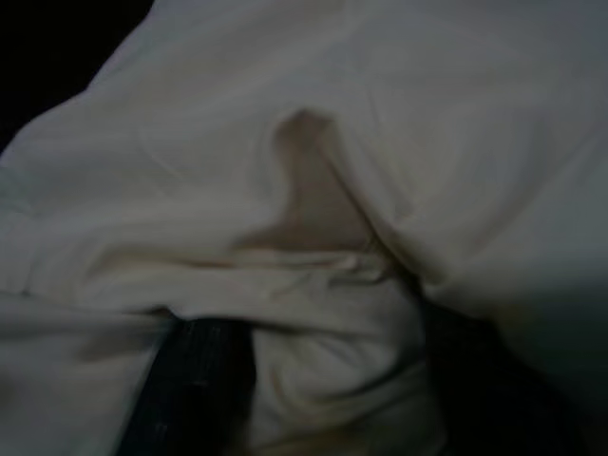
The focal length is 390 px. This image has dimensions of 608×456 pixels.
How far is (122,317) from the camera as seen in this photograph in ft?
0.258

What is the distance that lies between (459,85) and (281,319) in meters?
0.065

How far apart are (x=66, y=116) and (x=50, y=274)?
0.047 metres

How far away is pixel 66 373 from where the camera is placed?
0.269 ft

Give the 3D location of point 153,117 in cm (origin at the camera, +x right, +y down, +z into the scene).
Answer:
(-4.1, -3.0, 10.2)

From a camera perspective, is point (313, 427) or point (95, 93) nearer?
point (313, 427)

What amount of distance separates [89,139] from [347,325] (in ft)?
0.268

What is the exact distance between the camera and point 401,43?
9.5 cm

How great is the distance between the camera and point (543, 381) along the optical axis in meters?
0.061

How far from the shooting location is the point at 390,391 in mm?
75

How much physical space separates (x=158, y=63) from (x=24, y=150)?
43 mm

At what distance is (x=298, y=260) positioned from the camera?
0.079 meters

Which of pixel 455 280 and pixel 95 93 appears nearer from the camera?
pixel 455 280

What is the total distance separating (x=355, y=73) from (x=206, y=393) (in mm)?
77

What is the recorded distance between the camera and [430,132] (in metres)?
0.081

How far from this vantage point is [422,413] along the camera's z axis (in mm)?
76

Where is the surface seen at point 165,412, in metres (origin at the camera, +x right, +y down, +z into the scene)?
(-0.022, 0.029, 0.060)

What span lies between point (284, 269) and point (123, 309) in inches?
1.33

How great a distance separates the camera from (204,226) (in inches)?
3.16

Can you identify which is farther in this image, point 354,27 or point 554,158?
point 354,27

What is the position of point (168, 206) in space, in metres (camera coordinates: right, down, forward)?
(-0.032, -0.005, 0.087)
